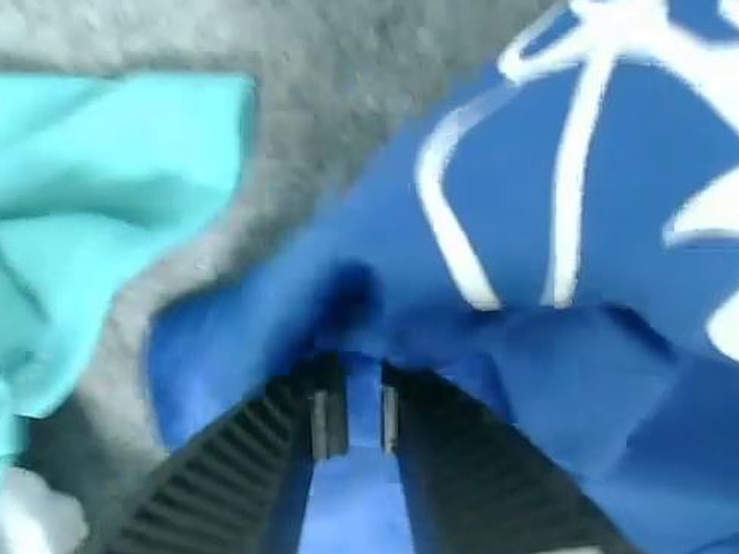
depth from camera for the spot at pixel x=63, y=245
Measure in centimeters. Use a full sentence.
The camera sees the spot at pixel x=63, y=245 at a depth of 16.3 cm.

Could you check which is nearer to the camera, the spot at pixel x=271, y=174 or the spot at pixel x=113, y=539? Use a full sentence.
The nearer to the camera, of the spot at pixel x=271, y=174 and the spot at pixel x=113, y=539, is the spot at pixel x=113, y=539.

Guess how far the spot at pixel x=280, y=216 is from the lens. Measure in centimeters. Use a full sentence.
The depth at the spot at pixel x=280, y=216 is 17.7 cm.

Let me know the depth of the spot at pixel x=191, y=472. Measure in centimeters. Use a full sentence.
The spot at pixel x=191, y=472 has a depth from the camera of 9.9 cm.

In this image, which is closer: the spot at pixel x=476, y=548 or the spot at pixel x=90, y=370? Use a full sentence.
The spot at pixel x=476, y=548 and the spot at pixel x=90, y=370 differ in depth, and the closer of them is the spot at pixel x=476, y=548.

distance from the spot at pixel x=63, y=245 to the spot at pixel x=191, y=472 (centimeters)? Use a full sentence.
Measured in 3D, the distance from the spot at pixel x=63, y=245 to the spot at pixel x=191, y=472 is 8.8 cm.

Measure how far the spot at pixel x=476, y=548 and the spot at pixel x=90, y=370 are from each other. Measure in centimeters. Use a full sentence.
The real-world distance between the spot at pixel x=476, y=548 and the spot at pixel x=90, y=370 is approximately 14.5 cm.

